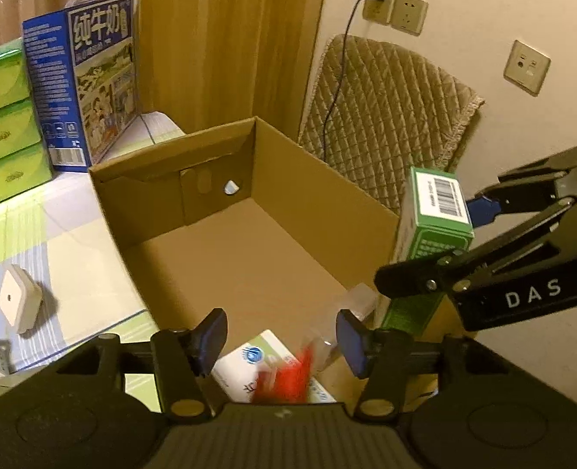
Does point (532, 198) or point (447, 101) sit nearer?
point (532, 198)

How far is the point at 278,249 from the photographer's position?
1.325ft

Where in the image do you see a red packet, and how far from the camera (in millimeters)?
(285, 378), 260 millimeters

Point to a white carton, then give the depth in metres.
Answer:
(255,360), 0.280 metres

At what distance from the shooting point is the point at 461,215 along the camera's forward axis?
14.4 cm

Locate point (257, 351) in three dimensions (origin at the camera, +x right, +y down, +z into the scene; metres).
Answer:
(-0.029, 0.109, 0.288)

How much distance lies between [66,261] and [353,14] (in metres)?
0.82

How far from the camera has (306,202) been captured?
0.37m

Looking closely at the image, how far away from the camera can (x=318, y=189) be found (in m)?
0.34

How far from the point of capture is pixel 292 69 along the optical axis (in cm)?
82.1

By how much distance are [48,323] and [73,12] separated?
15.97 inches

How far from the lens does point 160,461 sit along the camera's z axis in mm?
43

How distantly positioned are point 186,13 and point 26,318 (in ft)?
2.00

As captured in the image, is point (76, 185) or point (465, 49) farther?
point (465, 49)

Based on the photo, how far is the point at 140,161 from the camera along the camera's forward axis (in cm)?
30.6

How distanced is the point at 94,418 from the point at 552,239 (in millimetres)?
141

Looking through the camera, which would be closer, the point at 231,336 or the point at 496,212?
the point at 496,212

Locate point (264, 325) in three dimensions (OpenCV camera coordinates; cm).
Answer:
(-2.5, 9.5, 32.9)

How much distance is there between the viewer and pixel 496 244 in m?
0.11
